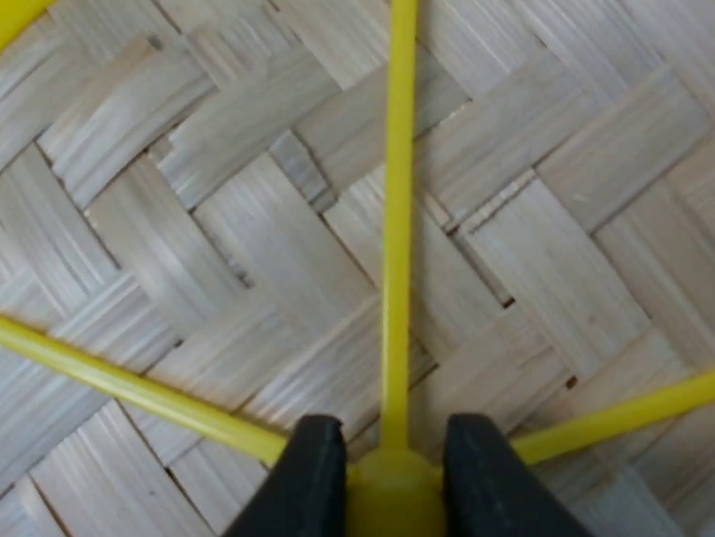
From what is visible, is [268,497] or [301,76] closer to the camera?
[268,497]

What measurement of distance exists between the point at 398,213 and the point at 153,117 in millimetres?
42

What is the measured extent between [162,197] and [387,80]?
0.125 feet

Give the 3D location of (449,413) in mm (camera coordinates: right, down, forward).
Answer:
(13, 20, 118)

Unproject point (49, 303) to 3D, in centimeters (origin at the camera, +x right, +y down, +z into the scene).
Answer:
(-4.6, 0.5, 12.8)

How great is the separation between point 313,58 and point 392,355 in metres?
0.048

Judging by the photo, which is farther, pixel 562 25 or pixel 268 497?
pixel 562 25

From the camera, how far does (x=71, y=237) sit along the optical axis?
0.127 m

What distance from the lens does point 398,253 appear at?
119mm

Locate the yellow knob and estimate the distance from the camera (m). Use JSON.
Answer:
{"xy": [393, 505], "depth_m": 0.104}

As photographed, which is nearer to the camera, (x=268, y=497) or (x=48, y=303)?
(x=268, y=497)

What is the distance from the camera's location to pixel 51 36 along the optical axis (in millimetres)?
134

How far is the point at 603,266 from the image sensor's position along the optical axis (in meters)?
0.120

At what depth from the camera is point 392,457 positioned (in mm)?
108

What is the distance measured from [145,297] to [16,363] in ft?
0.076

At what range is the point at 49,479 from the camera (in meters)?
0.131

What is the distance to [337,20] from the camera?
0.433 ft

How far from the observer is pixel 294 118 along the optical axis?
5.06 inches
